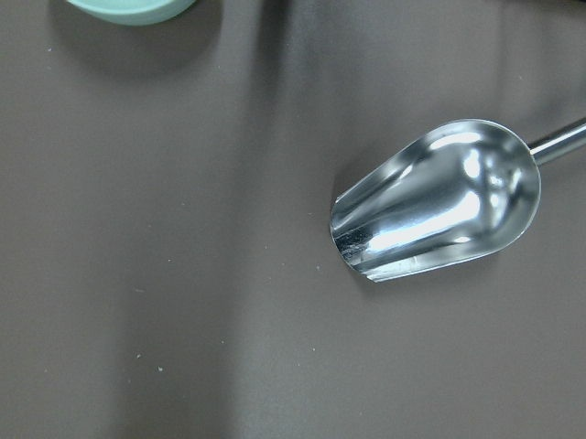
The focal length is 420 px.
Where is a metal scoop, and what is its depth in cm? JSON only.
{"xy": [452, 198], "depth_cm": 31.6}
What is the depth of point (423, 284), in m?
0.336
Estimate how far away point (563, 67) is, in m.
0.347
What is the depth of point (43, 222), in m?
0.324
